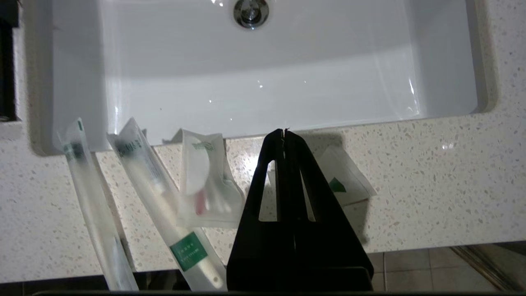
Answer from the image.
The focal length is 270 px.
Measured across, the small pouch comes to 2.2 inches.
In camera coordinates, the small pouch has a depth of 10.3 inches.
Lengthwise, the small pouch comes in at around 3.7 inches.
